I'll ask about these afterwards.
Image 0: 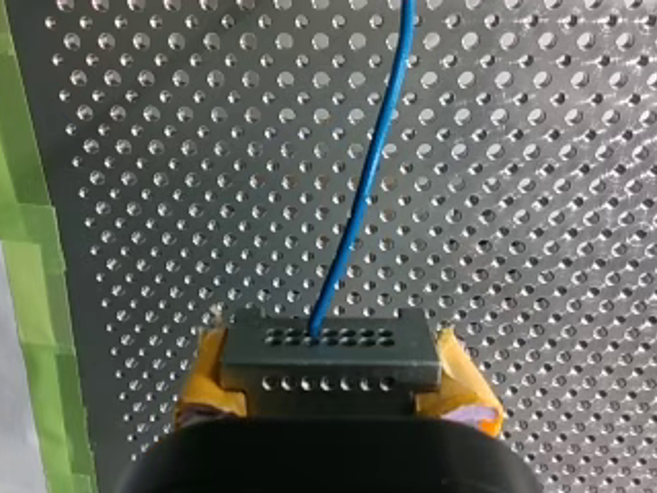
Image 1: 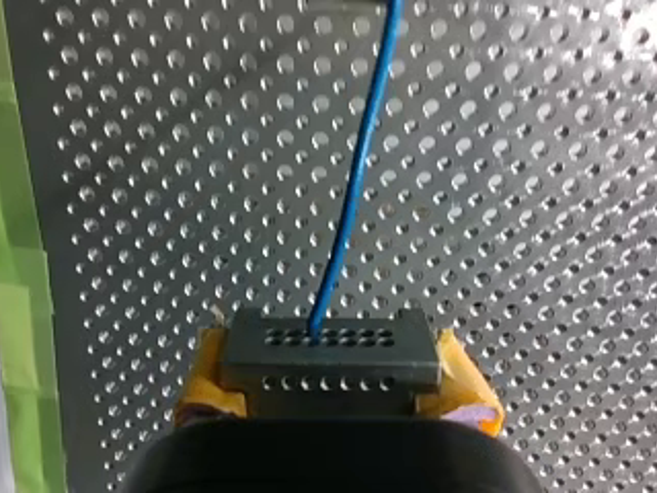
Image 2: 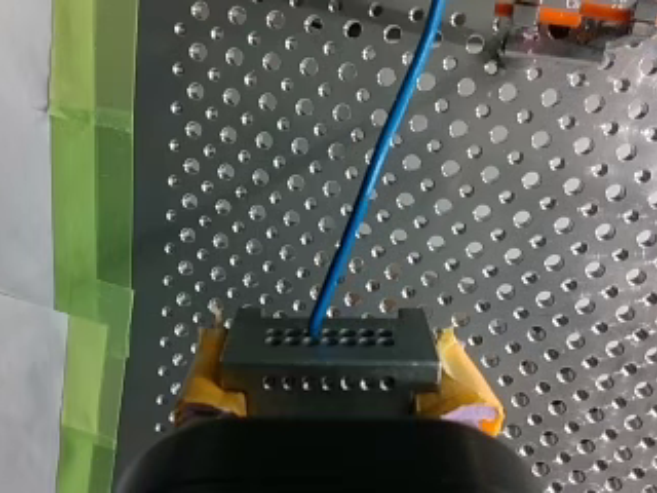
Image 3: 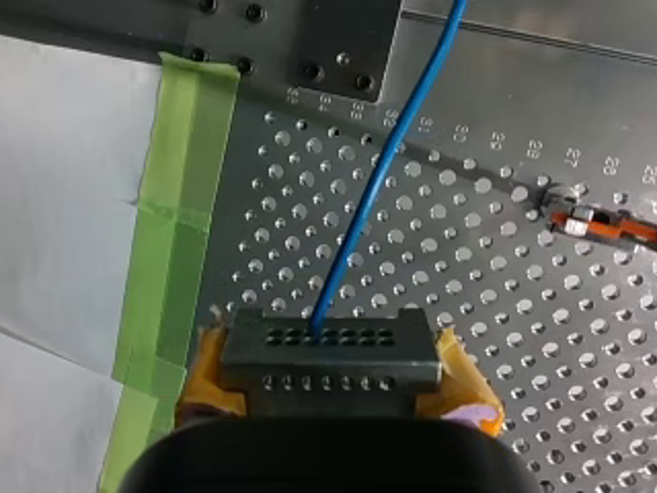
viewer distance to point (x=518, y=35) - 33 centimeters.
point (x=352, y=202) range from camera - 36 centimeters.
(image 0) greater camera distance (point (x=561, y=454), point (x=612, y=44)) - Point (x=561, y=454).
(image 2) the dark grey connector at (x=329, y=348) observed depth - 12 centimeters.
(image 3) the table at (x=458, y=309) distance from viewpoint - 36 centimeters.
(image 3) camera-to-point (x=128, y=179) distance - 40 centimeters.
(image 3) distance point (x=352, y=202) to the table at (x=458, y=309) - 9 centimeters.
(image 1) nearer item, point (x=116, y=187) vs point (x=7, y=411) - Point (x=116, y=187).
